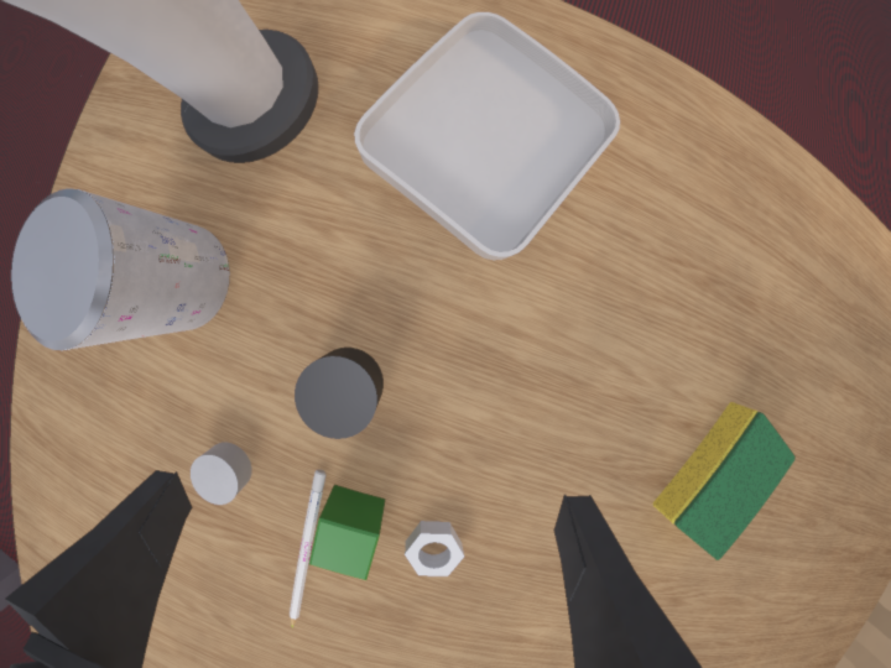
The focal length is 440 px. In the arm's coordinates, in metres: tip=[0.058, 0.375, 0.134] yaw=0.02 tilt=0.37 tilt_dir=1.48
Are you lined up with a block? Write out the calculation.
Block: at (348, 532)
Spot straight below the gripper: (393, 392)
Gap right in the picture ≈ -0.020 m
Gap up in the picture ≈ -0.068 m
Picture right, in the arm's axes = (cos(yaw), sin(yaw)) = (cos(0.02), sin(0.02)) = (1.000, 0.020)
Picture up, in the arm's axes = (-sin(yaw), cos(yaw)) = (-0.020, 1.000)
Move = gap right · picture right + gap up · picture up = -0.020 · (1.000, 0.020) + (-0.068) · (-0.020, 1.000) = (-0.019, -0.068) m
Target = tip + move = (0.058, 0.375) + (-0.019, -0.068) = (0.039, 0.307) m
Distance to move = √((-0.019)² + (-0.068)²) = 0.071 m
Lined up (within 0.02 m)? 0.071 ≥ 0.02, so no
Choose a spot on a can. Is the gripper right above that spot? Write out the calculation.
Can: at (113, 272)
Spot straight below the gripper: (393, 392)
Gap right in the picture ≈ -0.101 m
Gap up in the picture ≈ 0.064 m
Picture right, in the arm's axes = (cos(yaw), sin(yaw)) = (cos(0.02), sin(0.02)) = (1.000, 0.020)
Picture up, in the arm's axes = (-sin(yaw), cos(yaw)) = (-0.020, 1.000)
Move = gap right · picture right + gap up · picture up = -0.101 · (1.000, 0.020) + 0.064 · (-0.020, 1.000) = (-0.102, 0.062) m
Target = tip + move = (0.058, 0.375) + (-0.102, 0.062) = (-0.044, 0.437) m
Distance to move = √((-0.102)² + 0.062²) = 0.119 m
Lined up (within 0.02 m)? 0.119 ≥ 0.02, so no
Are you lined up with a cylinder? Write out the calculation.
Cylinder: at (339, 392)
Spot straight below the gripper: (393, 392)
Gap right in the picture ≈ -0.024 m
Gap up in the picture ≈ 0.008 m
Picture right, in the arm's axes = (cos(yaw), sin(yaw)) = (cos(0.02), sin(0.02)) = (1.000, 0.020)
Picture up, in the arm's axes = (-sin(yaw), cos(yaw)) = (-0.020, 1.000)
Move = gap right · picture right + gap up · picture up = -0.024 · (1.000, 0.020) + 0.008 · (-0.020, 1.000) = (-0.024, 0.008) m
Target = tip + move = (0.058, 0.375) + (-0.024, 0.008) = (0.034, 0.383) m
Distance to move = √((-0.024)² + 0.008²) = 0.025 m
Lined up (within 0.02 m)? 0.025 ≥ 0.02, so no
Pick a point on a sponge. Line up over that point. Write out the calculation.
Sponge: at (727, 479)
Spot straight below the gripper: (393, 392)
Gap right in the picture ≈ 0.215 m
Gap up in the picture ≈ -0.052 m
Picture right, in the arm's axes = (cos(yaw), sin(yaw)) = (cos(0.02), sin(0.02)) = (1.000, 0.020)
Picture up, in the arm's axes = (-sin(yaw), cos(yaw)) = (-0.020, 1.000)
Move = gap right · picture right + gap up · picture up = 0.215 · (1.000, 0.020) + (-0.052) · (-0.020, 1.000) = (0.216, -0.048) m
Target = tip + move = (0.058, 0.375) + (0.216, -0.048) = (0.274, 0.327) m
Distance to move = √(0.216² + (-0.048)²) = 0.221 m
Lined up to begin with (within 0.02 m)? 0.221 ≥ 0.02, so no
